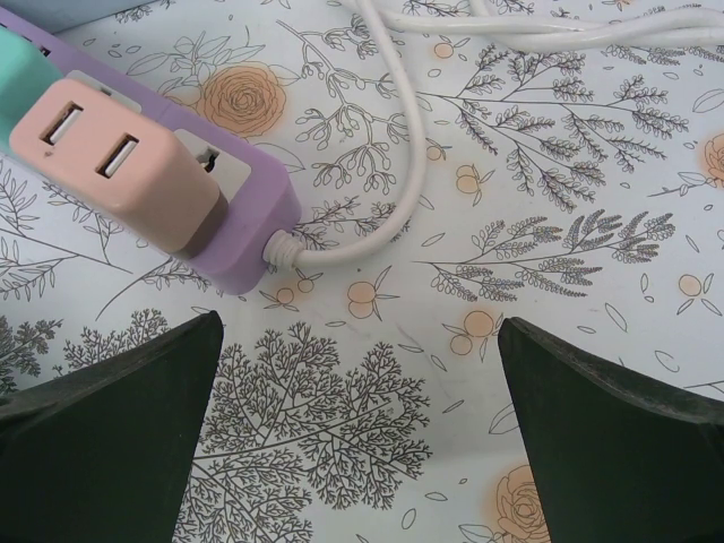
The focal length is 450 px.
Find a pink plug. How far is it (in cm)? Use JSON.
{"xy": [120, 158], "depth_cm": 10.9}
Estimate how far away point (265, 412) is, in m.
0.166
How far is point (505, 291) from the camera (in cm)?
18.0
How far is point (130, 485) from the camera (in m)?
0.094
